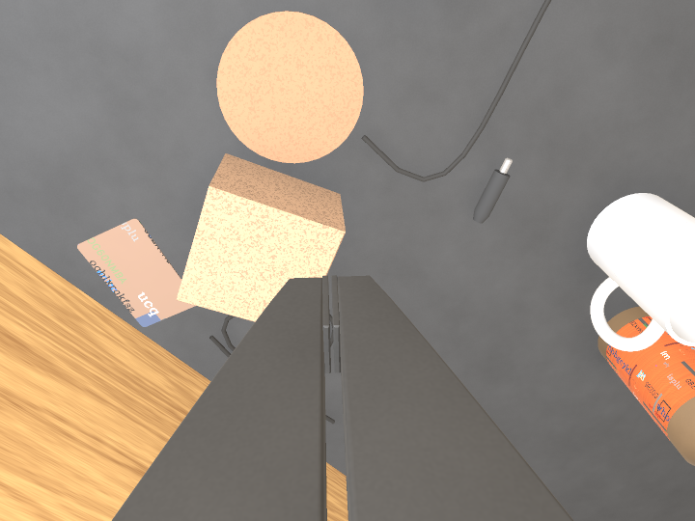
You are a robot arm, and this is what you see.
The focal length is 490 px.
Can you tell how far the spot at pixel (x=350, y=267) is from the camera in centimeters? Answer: Approximately 39.9 cm.
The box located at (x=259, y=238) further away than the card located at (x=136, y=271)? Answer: No.
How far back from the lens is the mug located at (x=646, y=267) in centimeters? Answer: Approximately 33.1 cm.
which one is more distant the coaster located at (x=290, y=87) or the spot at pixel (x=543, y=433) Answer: The spot at pixel (x=543, y=433).
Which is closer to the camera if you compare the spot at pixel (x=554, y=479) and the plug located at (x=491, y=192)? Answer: The plug located at (x=491, y=192).
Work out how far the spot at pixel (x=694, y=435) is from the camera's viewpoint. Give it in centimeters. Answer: Approximately 34.2 cm.
